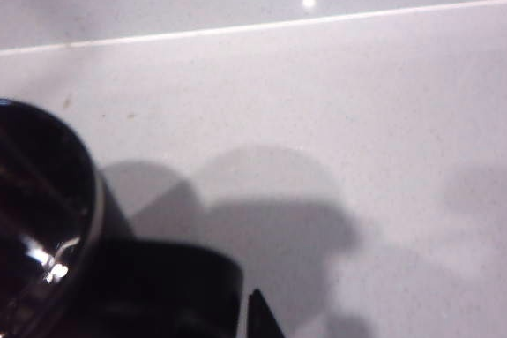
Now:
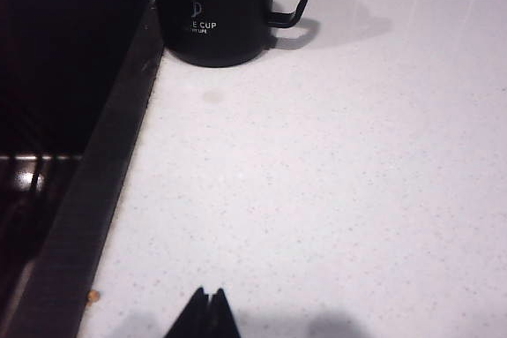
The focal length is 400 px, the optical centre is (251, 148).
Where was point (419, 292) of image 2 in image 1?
out of view
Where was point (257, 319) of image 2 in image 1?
out of view
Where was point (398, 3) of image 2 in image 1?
[388, 169]
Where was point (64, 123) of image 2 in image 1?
out of view
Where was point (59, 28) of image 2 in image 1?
out of view
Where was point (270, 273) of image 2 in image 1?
out of view
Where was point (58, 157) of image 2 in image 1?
out of view
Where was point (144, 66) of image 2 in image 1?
out of view
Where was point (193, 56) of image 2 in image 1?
out of view
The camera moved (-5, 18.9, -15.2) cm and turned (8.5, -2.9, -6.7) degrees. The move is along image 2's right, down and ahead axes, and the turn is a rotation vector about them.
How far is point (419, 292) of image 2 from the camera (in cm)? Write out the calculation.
In image 1: out of view, so can't triangulate
Depth by eye ≈ 15.9 cm
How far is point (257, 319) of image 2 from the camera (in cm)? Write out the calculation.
In image 1: out of view, so can't triangulate
Depth by eye ≈ 15.0 cm
